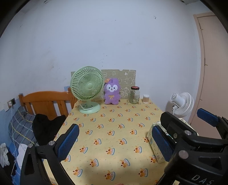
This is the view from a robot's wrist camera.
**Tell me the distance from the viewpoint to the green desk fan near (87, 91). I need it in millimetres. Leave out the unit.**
499

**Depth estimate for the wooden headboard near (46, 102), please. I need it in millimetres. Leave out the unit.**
745

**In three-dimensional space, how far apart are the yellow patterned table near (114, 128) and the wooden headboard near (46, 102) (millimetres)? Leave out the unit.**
803

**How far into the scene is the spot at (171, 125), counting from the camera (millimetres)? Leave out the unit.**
71

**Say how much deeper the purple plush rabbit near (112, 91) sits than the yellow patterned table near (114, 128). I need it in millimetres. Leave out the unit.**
245

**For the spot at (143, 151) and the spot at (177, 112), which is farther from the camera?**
spot at (177, 112)

